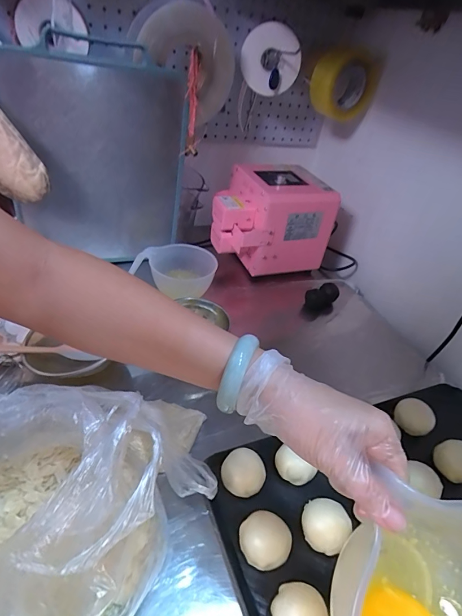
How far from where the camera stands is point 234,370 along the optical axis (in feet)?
0.848

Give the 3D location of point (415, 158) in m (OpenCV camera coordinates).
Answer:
(0.358, -0.289, 0.700)

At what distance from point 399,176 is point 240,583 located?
774mm

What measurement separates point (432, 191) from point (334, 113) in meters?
0.260

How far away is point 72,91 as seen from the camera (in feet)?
1.842

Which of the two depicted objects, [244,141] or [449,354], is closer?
[449,354]

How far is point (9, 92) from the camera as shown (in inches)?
21.34

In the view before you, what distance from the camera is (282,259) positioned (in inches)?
29.53

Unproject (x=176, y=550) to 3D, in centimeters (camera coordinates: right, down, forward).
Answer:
(-5.5, 24.5, 36.6)

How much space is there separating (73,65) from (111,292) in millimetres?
456

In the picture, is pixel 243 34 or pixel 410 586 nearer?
pixel 410 586

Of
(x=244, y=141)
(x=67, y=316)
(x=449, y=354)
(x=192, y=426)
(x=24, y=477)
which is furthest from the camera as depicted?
(x=244, y=141)

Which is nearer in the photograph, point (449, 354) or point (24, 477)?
point (24, 477)

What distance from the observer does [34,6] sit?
573 millimetres

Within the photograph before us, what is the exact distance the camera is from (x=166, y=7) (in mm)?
705

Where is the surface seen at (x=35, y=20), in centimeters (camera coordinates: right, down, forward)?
(-31.4, -46.3, 58.2)

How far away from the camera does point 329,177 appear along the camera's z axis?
3.003 ft

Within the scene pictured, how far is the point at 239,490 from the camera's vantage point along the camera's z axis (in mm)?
401

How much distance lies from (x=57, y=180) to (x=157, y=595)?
0.632 meters

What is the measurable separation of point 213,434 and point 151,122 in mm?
537

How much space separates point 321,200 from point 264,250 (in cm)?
14.3

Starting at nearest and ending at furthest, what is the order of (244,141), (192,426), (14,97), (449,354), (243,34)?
(192,426) → (14,97) → (449,354) → (243,34) → (244,141)

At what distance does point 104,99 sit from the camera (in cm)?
58.6
